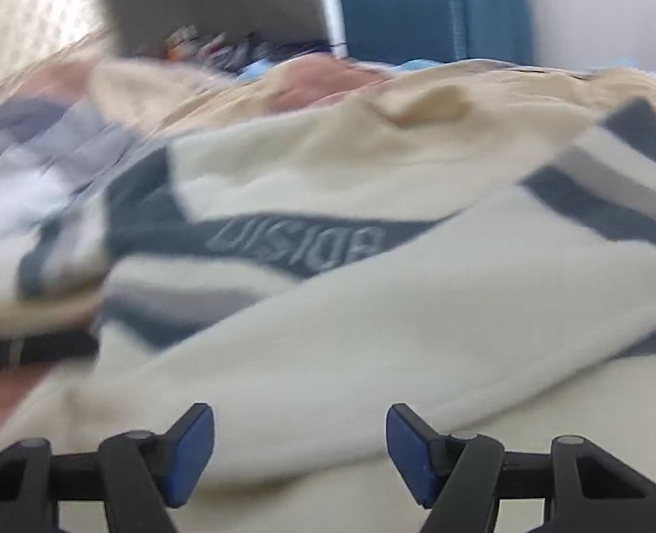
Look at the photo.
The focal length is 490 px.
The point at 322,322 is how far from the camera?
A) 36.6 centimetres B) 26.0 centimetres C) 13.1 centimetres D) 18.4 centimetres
B
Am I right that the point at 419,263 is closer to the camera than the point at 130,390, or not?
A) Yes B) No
B
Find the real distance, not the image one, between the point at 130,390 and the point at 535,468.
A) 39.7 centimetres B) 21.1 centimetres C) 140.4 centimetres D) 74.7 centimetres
B
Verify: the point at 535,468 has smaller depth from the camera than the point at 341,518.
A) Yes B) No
A
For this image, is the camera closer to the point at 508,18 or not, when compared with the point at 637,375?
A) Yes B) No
B
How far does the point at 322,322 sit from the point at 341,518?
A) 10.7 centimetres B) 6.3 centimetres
A
